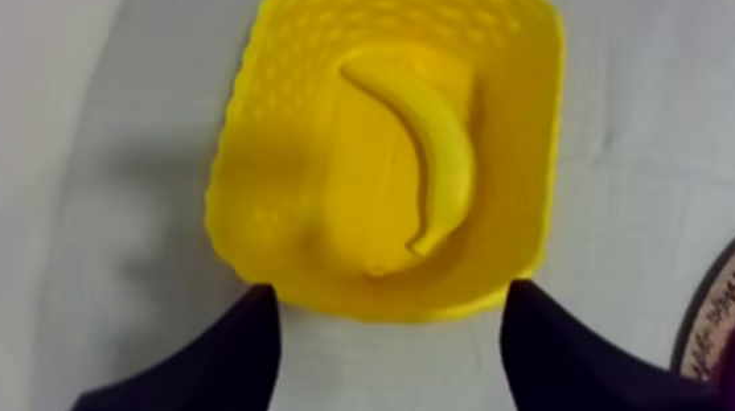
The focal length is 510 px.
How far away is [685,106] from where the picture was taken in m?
0.38

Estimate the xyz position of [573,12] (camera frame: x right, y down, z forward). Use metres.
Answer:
(0.183, -0.173, 0.408)

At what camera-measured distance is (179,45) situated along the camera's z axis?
438mm

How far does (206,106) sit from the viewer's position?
42.5 cm

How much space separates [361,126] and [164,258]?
7.82 inches

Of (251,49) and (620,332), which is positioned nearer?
(251,49)

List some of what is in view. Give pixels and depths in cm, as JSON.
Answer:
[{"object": "banana", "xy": [435, 164], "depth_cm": 39.3}, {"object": "yellow basket", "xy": [237, 151], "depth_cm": 31.2}]

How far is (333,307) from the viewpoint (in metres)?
0.31

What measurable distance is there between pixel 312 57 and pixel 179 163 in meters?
0.15

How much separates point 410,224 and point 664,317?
8.83 inches

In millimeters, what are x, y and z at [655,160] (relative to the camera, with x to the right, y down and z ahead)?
(241, -38, 380)

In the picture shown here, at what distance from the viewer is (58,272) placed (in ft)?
1.36

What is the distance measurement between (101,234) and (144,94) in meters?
0.13

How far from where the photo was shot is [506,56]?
35.6cm

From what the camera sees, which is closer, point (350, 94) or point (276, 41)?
point (276, 41)

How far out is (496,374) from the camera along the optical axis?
365mm

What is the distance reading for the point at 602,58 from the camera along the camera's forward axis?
0.40 meters
